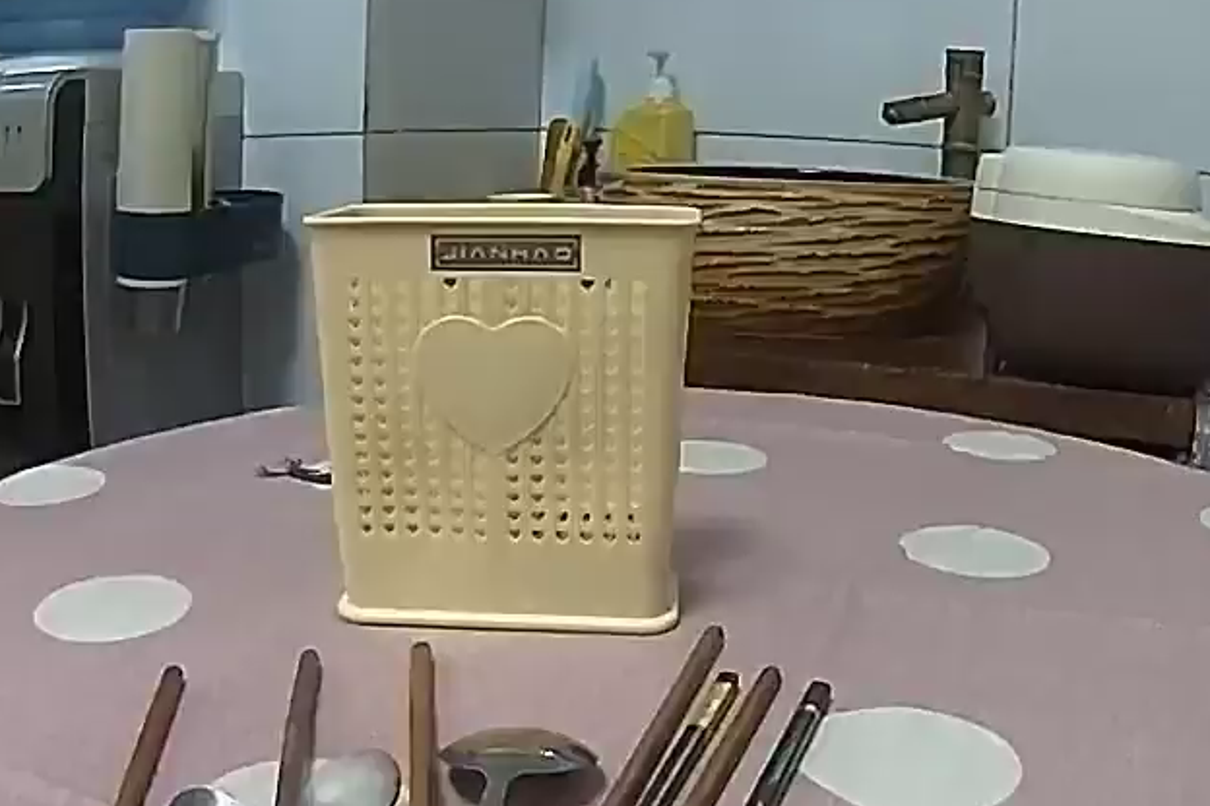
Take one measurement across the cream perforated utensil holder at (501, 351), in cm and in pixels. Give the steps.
Real size ≈ 13.0 cm
Edge pixels: (325, 406), (680, 419)
Apparent size = √((680 − 325)² + (419 − 406)²) = 355 px
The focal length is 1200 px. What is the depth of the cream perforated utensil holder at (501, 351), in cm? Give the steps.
Distance = focal length × real size ÷ apparent size = 1200 × 13.0 ÷ 355 = 43.9 cm
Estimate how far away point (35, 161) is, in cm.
86.5
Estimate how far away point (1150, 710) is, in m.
0.395
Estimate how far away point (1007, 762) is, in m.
0.362
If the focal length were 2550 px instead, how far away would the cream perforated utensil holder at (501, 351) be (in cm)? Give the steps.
Distance = focal length × real size ÷ apparent size = 2550 × 13.0 ÷ 355 = 93.4 cm
